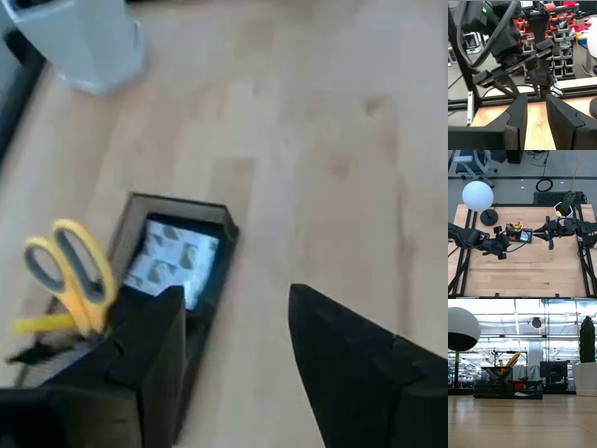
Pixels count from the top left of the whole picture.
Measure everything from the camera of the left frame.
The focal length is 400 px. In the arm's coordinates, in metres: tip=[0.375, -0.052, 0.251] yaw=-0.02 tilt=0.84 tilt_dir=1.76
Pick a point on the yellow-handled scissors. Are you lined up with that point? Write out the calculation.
Yellow-handled scissors: pixel (71, 266)
Where the gripper would land if it went straight down: (282, 389)
Offset right in the image ≈ -0.138 m
Offset up in the image ≈ 0.075 m
Image right, in the arm's axes = (cos(yaw), sin(yaw)) = (cos(-0.02), sin(-0.02)) = (1.000, -0.020)
Image up, in the arm's axes = (-sin(yaw), cos(yaw)) = (0.020, 1.000)
Move = offset right × image right + offset up × image up = -0.138 × (1.000, -0.020) + 0.075 × (0.020, 1.000) = (-0.137, 0.078) m
Target = tip + move = (0.375, -0.052) + (-0.137, 0.078) = (0.238, 0.026) m
Distance to move = √((-0.137)² + 0.078²) = 0.158 m
Lined up (within 0.02 m)? 0.158 ≥ 0.02, so no
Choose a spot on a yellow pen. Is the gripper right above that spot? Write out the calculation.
Yellow pen: pixel (44, 325)
Where the gripper would land if it went straight down: (282, 389)
Offset right in the image ≈ -0.170 m
Offset up in the image ≈ 0.041 m
Image right, in the arm's axes = (cos(yaw), sin(yaw)) = (cos(-0.02), sin(-0.02)) = (1.000, -0.020)
Image up, in the arm's axes = (-sin(yaw), cos(yaw)) = (0.020, 1.000)
Move = offset right × image right + offset up × image up = -0.170 × (1.000, -0.020) + 0.041 × (0.020, 1.000) = (-0.169, 0.044) m
Target = tip + move = (0.375, -0.052) + (-0.169, 0.044) = (0.206, -0.008) m
Distance to move = √((-0.169)² + 0.044²) = 0.175 m
Lined up (within 0.02 m)? 0.175 ≥ 0.02, so no
